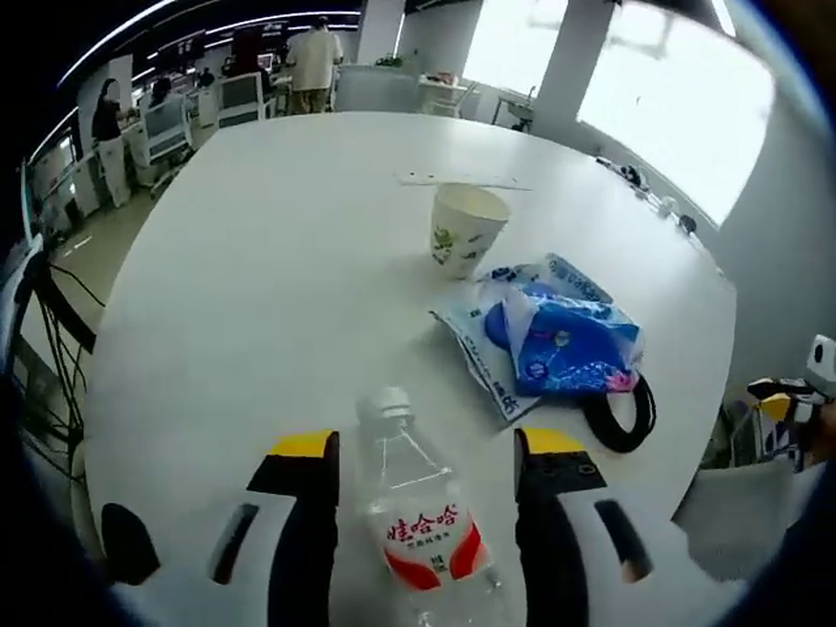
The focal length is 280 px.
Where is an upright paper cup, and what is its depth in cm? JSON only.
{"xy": [465, 229], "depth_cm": 22.9}
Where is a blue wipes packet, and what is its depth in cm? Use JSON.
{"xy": [564, 342], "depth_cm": 21.9}
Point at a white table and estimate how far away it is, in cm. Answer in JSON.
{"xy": [274, 261], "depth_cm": 25.1}
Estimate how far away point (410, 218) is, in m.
0.339
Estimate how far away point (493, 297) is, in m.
0.267
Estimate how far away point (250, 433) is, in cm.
14.9
